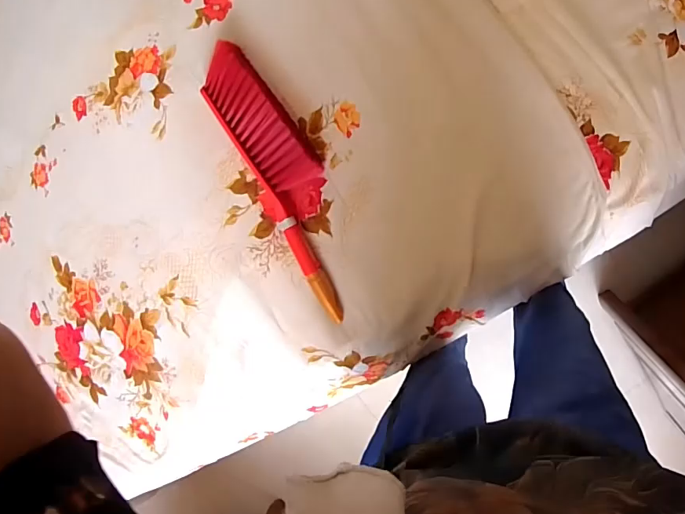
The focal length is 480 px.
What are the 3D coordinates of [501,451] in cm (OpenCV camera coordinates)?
(14.0, 19.0, 41.6)

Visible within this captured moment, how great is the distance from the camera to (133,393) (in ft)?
2.898

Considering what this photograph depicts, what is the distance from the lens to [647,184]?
24.55 inches

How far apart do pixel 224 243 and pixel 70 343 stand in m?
0.487

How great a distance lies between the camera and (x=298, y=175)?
2.285 ft

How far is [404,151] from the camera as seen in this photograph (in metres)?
0.681

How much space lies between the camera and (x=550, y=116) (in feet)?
2.028

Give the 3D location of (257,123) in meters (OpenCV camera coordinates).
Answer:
(-0.133, -0.190, 0.691)

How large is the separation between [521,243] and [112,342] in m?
0.785

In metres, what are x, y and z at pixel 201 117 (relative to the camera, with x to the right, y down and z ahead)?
(-0.245, -0.219, 0.757)

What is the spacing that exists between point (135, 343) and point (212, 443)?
0.247 m

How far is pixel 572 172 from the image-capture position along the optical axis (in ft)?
2.067

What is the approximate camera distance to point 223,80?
2.276 feet

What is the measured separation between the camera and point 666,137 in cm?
58.8

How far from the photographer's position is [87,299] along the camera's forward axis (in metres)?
0.880
